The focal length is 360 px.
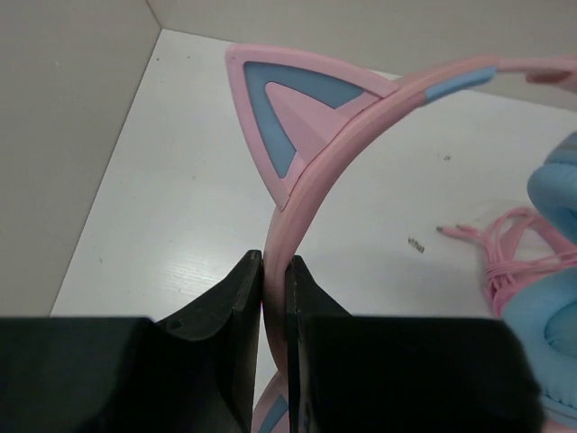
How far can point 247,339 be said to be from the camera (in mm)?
100

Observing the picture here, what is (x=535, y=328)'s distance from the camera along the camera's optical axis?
16.7 cm

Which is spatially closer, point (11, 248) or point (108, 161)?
point (11, 248)

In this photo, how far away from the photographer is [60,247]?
54.7 centimetres

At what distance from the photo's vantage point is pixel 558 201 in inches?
5.50

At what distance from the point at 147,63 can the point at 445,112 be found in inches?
22.12

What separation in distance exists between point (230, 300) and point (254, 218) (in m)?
0.500

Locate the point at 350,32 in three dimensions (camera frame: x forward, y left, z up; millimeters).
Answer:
(584, -102, 312)

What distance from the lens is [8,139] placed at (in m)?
0.421

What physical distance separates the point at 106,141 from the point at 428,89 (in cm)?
61.7

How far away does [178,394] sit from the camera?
0.050 m

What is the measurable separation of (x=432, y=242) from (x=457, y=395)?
59.0cm

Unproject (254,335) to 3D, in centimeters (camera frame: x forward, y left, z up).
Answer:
(12.0, 1.1, -3.9)

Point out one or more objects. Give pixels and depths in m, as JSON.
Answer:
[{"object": "pink headphones", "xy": [514, 262], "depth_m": 0.491}]

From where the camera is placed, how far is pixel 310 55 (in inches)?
4.20

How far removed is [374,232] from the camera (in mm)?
582

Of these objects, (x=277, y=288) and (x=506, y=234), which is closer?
(x=277, y=288)

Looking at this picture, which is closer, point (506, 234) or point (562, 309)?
point (562, 309)
